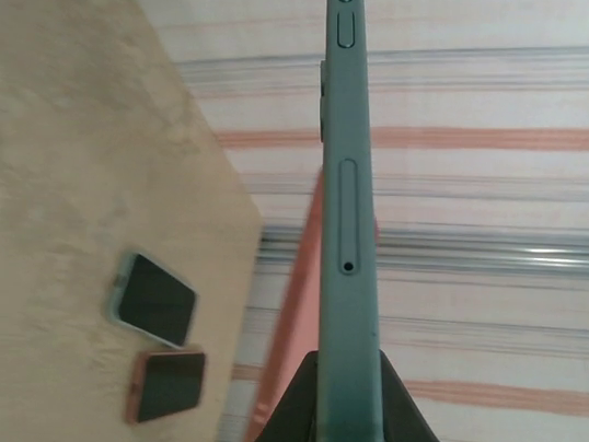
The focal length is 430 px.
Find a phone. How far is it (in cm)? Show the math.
Position in the image: (168, 377)
Edges: (165, 352), (165, 416)
Size in the image = 416 - 352 = 64 px
True size ~ 7.4 cm
Depth = focal length * true size / size in the image = 430 * 7.4 / 64 = 49.7 cm
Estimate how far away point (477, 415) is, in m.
0.686
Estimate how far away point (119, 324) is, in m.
0.422
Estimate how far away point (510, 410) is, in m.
0.683
